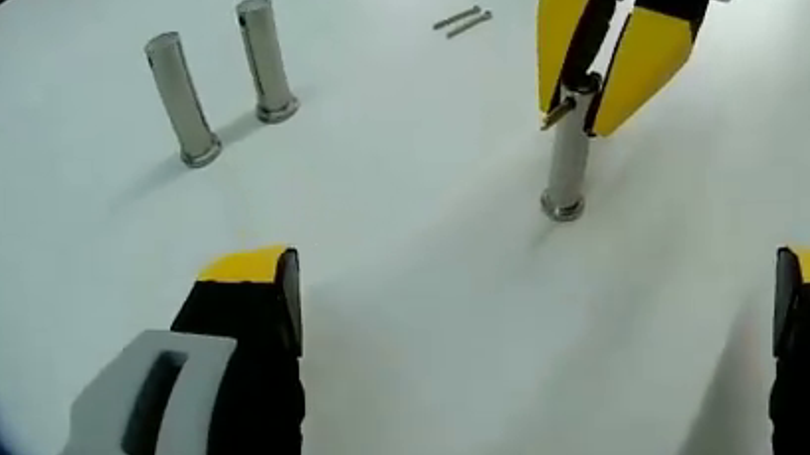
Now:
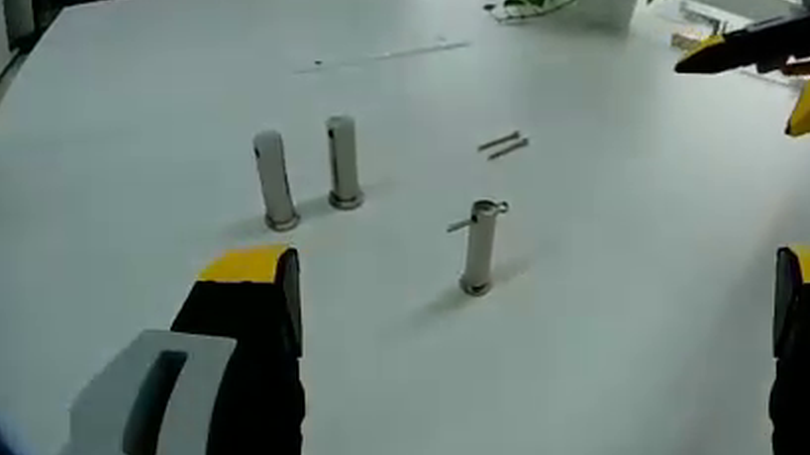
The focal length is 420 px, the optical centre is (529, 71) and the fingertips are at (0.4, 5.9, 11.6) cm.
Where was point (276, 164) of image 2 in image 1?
[179, 79]
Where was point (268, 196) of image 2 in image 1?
[176, 120]
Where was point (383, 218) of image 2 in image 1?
[323, 122]
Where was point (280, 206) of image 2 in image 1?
[194, 134]
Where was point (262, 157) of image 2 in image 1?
[158, 69]
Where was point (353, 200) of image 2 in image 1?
[284, 109]
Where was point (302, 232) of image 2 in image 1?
[225, 159]
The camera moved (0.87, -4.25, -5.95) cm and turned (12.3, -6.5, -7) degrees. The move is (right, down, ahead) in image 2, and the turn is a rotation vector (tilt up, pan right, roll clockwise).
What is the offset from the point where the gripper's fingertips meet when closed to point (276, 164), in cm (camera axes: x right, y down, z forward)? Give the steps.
In image 1: (179, 79)
Lens distortion: too large to triangulate
Depth: about 21.8 cm
Right of the camera: about -15.5 cm
Down from the camera: about 5.7 cm
From the fingertips = (right, down, depth) - fingertips = (-15.5, 5.7, 21.8) - (0.4, 5.9, 11.6) = (-15.9, -0.2, 10.2) cm
If I closed now, would that point be between the fingertips? no
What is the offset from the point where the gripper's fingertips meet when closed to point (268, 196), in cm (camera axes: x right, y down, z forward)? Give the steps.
In image 1: (176, 120)
Lens distortion: too large to triangulate
Depth: about 22.1 cm
Right of the camera: about -16.7 cm
Down from the camera: about 8.0 cm
From the fingertips = (right, down, depth) - fingertips = (-16.7, 8.0, 22.1) - (0.4, 5.9, 11.6) = (-17.1, 2.1, 10.5) cm
If I closed now, would that point be between the fingertips? no
